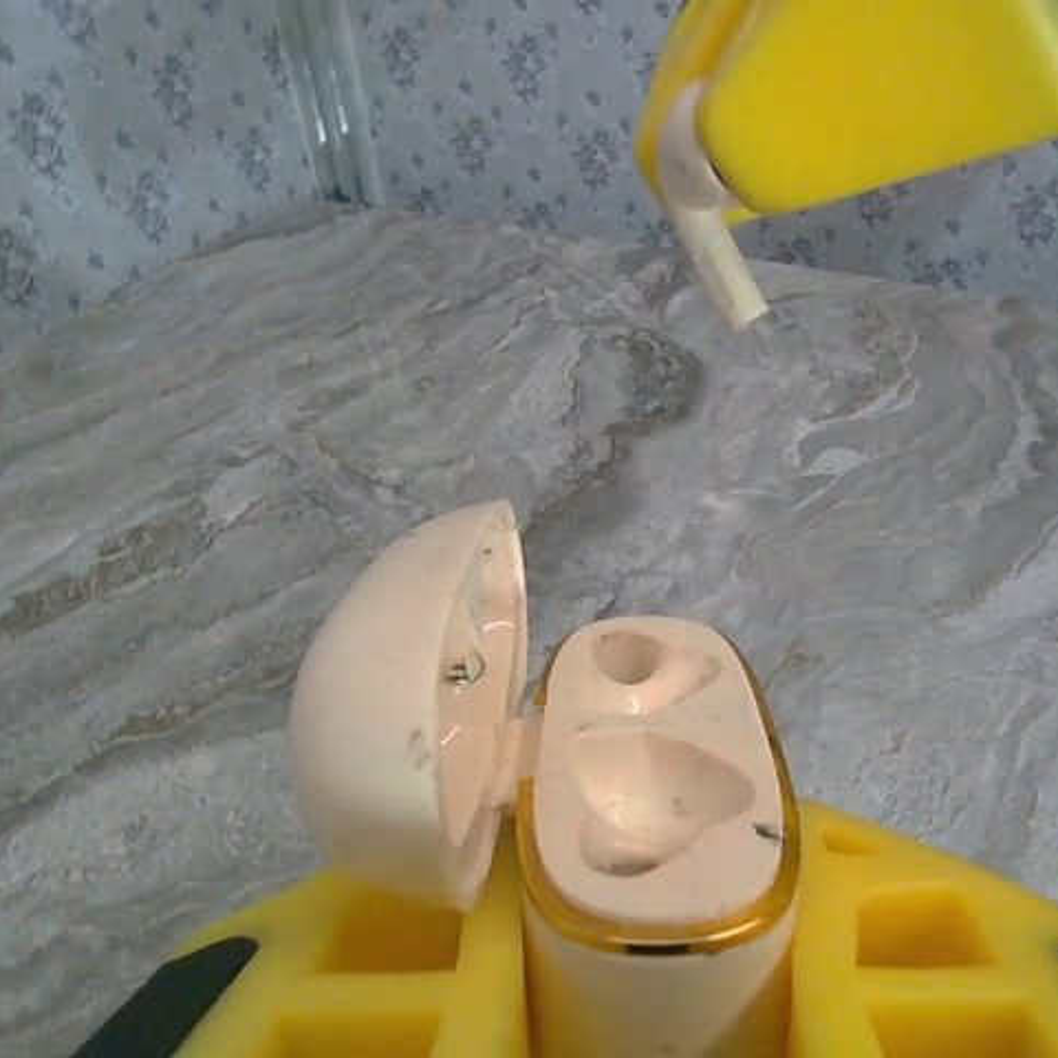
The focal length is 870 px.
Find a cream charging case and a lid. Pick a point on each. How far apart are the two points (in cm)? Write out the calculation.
Cream charging case: pixel (640, 776), depth ≈ 7.5 cm
Lid: pixel (404, 717), depth ≈ 5.6 cm
Offset in the image plane ≈ 1.8 cm
Depth offset = 7.5 - 5.6 = 1.9 cm
Straight-line distance = √(offset in the image plane² + depth offset²) = √(1.8² + 1.9²) = 2.6 cm
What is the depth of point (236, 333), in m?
0.544
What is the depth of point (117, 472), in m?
0.431
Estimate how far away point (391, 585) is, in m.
0.073
